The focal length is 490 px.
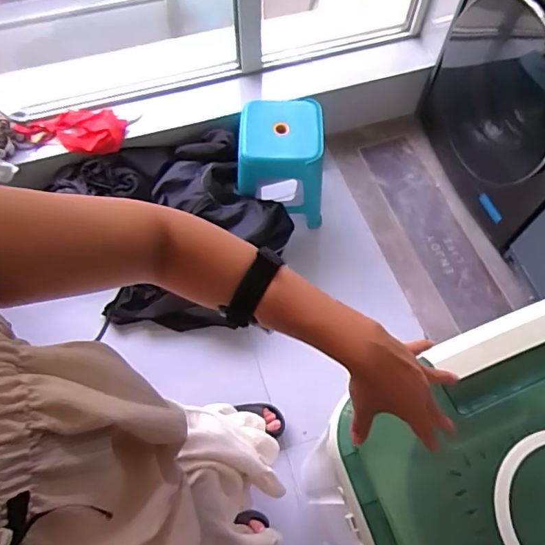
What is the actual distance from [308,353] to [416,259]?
18.57 inches

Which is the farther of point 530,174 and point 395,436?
point 530,174

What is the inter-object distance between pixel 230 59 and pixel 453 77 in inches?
28.55

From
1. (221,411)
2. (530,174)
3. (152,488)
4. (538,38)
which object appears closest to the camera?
(152,488)

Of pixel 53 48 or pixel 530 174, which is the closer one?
pixel 530 174

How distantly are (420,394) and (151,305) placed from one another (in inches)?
41.88

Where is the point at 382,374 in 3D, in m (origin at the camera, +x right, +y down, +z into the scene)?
(0.093, 0.086, 0.412)

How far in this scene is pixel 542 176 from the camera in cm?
125.4

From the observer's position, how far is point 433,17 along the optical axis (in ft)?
5.18

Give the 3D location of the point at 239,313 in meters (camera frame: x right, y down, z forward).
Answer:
(-0.029, 0.036, 0.429)

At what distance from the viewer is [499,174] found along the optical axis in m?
1.34

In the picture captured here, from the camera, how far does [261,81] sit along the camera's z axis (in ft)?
5.16

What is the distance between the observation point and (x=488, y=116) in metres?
1.58

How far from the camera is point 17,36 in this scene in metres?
1.69

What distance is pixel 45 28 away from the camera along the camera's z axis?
1672 mm

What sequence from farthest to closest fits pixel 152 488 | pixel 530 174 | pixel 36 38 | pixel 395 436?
pixel 36 38 → pixel 530 174 → pixel 395 436 → pixel 152 488

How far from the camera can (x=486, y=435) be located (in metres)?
0.55

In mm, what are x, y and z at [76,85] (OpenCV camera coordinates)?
(-618, -587, 1542)

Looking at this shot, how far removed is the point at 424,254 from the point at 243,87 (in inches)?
30.94

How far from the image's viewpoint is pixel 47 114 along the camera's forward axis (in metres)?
1.47

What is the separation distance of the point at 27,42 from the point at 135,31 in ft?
1.23

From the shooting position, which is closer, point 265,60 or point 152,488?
point 152,488

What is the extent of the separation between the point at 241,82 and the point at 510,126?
0.81 meters
